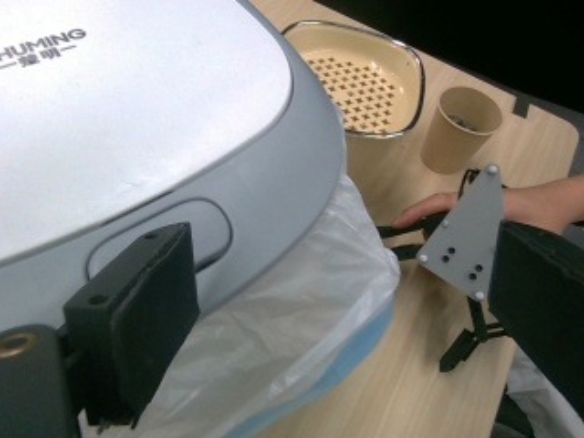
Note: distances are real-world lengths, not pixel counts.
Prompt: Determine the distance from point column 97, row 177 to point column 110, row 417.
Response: 0.078 m

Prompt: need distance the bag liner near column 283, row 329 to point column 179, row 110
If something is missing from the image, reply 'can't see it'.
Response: 0.086 m

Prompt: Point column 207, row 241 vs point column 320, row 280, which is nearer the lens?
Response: Point column 207, row 241

